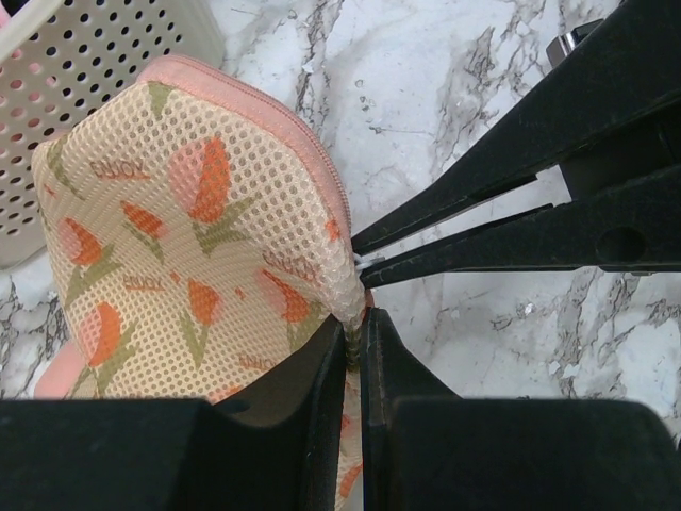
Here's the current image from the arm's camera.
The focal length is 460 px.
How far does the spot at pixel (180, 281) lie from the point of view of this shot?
Close to 18.2 centimetres.

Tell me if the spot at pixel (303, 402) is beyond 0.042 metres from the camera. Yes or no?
yes

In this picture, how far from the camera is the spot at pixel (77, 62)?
Estimated at 22.4 centimetres.

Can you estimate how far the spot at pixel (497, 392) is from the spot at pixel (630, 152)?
~21.2 centimetres

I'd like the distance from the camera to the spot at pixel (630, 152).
It's about 8.9 centimetres away.

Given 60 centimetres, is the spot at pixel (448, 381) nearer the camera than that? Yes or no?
yes

